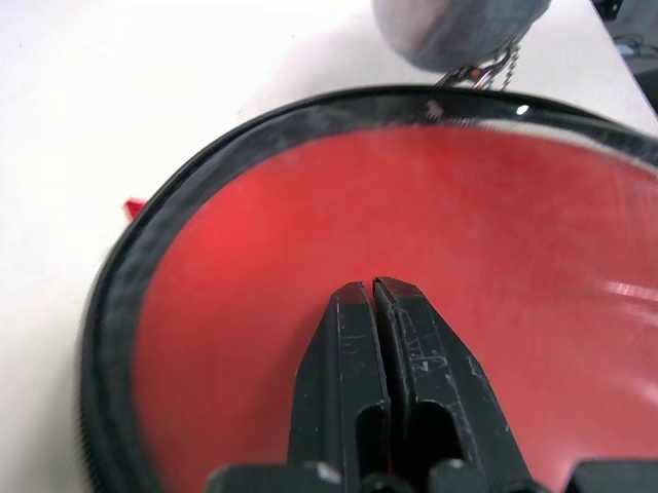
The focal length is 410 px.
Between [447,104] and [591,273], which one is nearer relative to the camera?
[591,273]

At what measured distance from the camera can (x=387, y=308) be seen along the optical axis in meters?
0.081

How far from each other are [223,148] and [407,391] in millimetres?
116

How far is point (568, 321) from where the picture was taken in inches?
4.16

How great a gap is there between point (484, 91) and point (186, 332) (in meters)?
0.137

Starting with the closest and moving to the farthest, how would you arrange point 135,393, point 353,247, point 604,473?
1. point 604,473
2. point 135,393
3. point 353,247

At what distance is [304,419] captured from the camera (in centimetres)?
6.0

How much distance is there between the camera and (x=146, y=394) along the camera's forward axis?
9.5 centimetres

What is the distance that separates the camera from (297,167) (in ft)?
0.470

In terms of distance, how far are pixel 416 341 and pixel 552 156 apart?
11.3cm

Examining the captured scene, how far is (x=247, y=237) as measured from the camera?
125 mm

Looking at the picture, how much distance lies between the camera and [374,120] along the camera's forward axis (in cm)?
15.7

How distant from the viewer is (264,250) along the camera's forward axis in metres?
0.123

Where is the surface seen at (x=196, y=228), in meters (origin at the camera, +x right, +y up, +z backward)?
(-0.041, 0.006, -0.126)

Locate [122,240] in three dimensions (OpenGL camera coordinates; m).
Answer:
(-0.061, 0.002, -0.119)

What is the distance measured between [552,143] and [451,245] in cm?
6.7

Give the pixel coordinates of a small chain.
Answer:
[482,71]

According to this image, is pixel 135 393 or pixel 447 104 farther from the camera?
pixel 447 104
